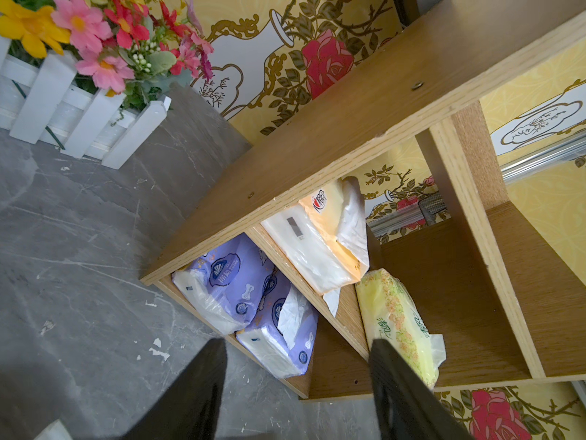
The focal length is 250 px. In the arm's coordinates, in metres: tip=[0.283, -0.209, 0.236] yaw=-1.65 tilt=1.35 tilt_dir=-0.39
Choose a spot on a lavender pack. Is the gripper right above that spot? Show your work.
Lavender pack: at (234, 282)
Where the gripper would land: (67, 403)
Offset right in the picture ~ 0.095 m
Offset up in the picture ~ 0.117 m
Picture right, in the arm's axes = (cos(yaw), sin(yaw)) = (cos(-1.65), sin(-1.65)) = (-0.079, -0.997)
Picture up, in the arm's axes = (-sin(yaw), cos(yaw)) = (0.997, -0.079)
Move = offset right * picture right + offset up * picture up = 0.095 * (-0.079, -0.997) + 0.117 * (0.997, -0.079) = (0.109, -0.104) m
Goal = tip + move = (0.283, -0.209) + (0.109, -0.104) = (0.392, -0.313) m
Length of the move = sqrt(0.109**2 + (-0.104)**2) = 0.151 m
Lined up (within 0.02 m)? 0.151 >= 0.02, so no
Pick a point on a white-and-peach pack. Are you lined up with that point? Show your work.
White-and-peach pack: at (321, 243)
Where the gripper would land: (67, 403)
Offset right in the picture ~ 0.068 m
Offset up in the picture ~ 0.095 m
Picture right, in the arm's axes = (cos(yaw), sin(yaw)) = (cos(-1.65), sin(-1.65)) = (-0.079, -0.997)
Picture up, in the arm's axes = (-sin(yaw), cos(yaw)) = (0.997, -0.079)
Move = offset right * picture right + offset up * picture up = 0.068 * (-0.079, -0.997) + 0.095 * (0.997, -0.079) = (0.089, -0.075) m
Goal = tip + move = (0.283, -0.209) + (0.089, -0.075) = (0.372, -0.284) m
Length of the move = sqrt(0.089**2 + (-0.075)**2) = 0.116 m
Lined up (within 0.02 m)? 0.116 >= 0.02, so no
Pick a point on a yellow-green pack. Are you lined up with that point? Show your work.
Yellow-green pack: at (397, 327)
Where the gripper would land: (67, 403)
Offset right in the picture ~ 0.212 m
Offset up in the picture ~ 0.066 m
Picture right, in the arm's axes = (cos(yaw), sin(yaw)) = (cos(-1.65), sin(-1.65)) = (-0.079, -0.997)
Picture up, in the arm's axes = (-sin(yaw), cos(yaw)) = (0.997, -0.079)
Move = offset right * picture right + offset up * picture up = 0.212 * (-0.079, -0.997) + 0.066 * (0.997, -0.079) = (0.049, -0.217) m
Goal = tip + move = (0.283, -0.209) + (0.049, -0.217) = (0.332, -0.426) m
Length of the move = sqrt(0.049**2 + (-0.217)**2) = 0.222 m
Lined up (within 0.02 m)? 0.222 >= 0.02, so no
